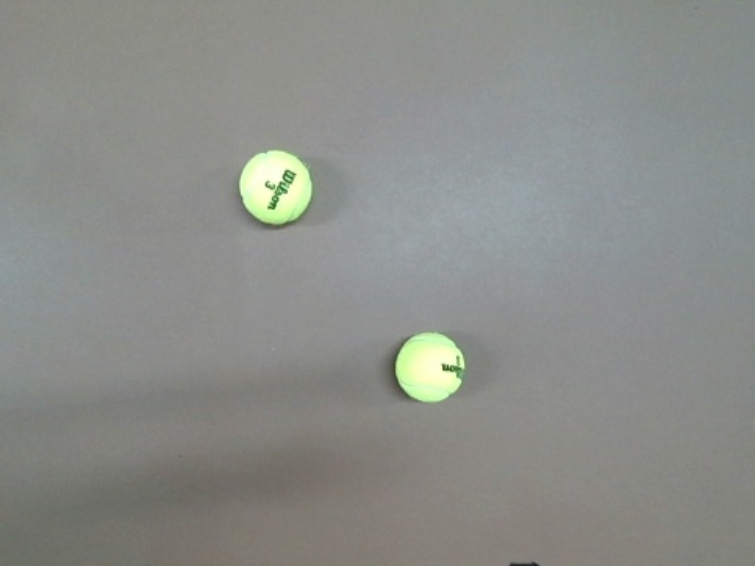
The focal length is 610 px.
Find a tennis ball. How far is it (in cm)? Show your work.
Position in the image: (275, 182)
Opposite edges: (275, 150), (275, 224)
Apparent span = 224 - 150 = 74 px
Real span ≈ 6.7 cm
Depth = focal length · real span / apparent span = 610 · 6.7 / 74 = 55.2 cm
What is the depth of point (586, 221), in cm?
61.8
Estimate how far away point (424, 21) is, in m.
0.59
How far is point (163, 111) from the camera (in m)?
0.60
